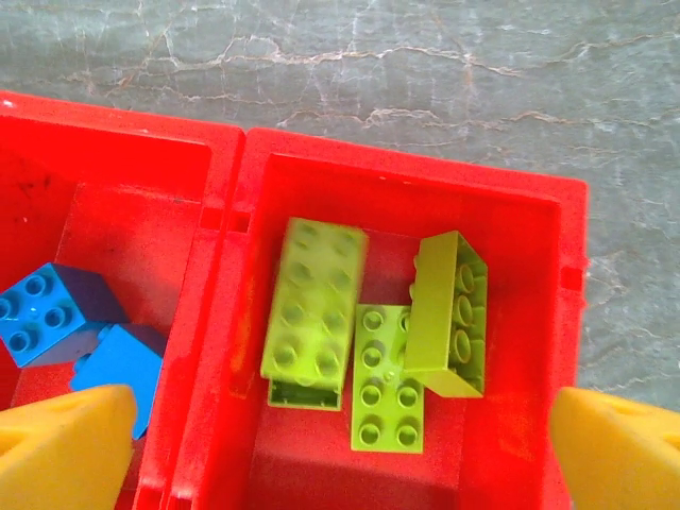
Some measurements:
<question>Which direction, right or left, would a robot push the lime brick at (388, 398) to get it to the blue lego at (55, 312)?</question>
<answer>Left.</answer>
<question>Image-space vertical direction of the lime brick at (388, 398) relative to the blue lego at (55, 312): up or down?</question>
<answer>Down.</answer>
